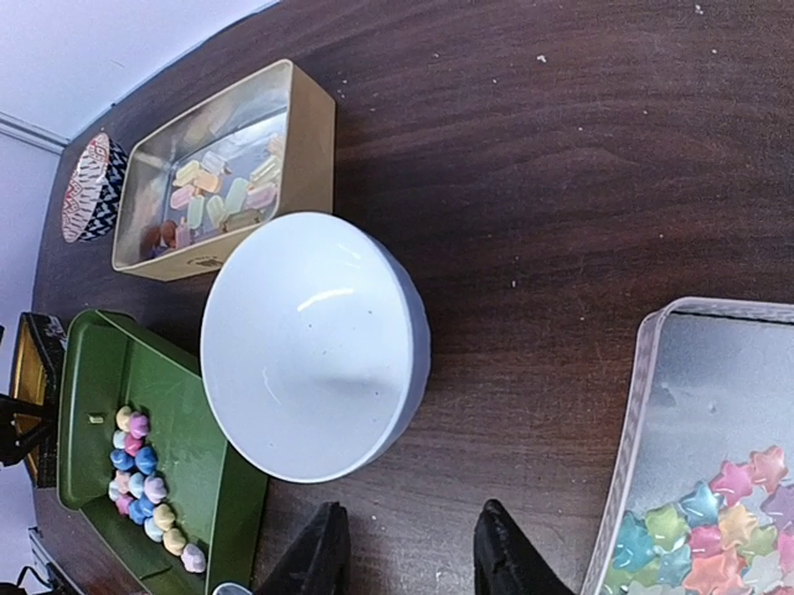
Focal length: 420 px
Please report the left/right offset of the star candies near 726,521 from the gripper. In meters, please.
Should be 0.147 meters right.

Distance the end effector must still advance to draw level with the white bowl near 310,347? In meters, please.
I'd say 0.118 meters.

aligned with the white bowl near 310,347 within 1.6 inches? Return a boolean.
False

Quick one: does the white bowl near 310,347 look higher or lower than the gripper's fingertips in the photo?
In the photo, the white bowl near 310,347 appears higher than the gripper's fingertips.

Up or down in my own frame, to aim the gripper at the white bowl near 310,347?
Go down.

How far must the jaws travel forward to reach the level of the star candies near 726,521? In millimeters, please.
Roughly 19 millimeters ahead of the tips.

